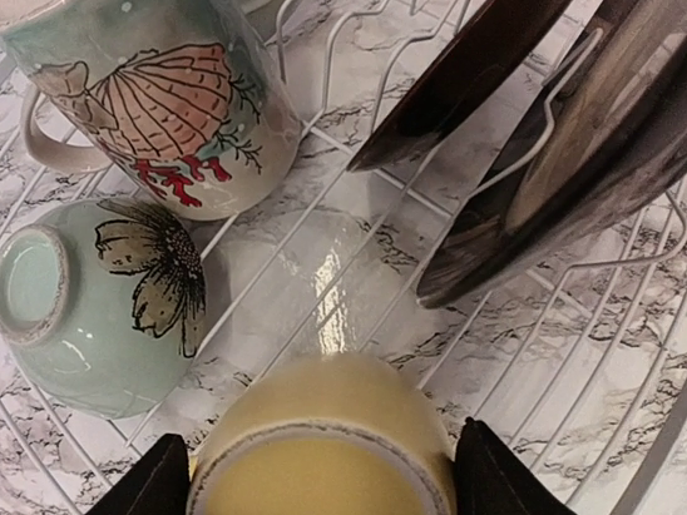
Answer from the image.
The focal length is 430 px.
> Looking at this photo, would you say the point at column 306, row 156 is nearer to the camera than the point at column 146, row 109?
No.
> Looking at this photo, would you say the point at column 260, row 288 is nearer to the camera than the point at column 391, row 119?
No.
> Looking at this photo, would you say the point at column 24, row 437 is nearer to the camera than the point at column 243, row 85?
No.
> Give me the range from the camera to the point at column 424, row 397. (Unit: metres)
0.203 m or so.
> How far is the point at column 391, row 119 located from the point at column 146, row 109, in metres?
Straight line: 0.079 m.
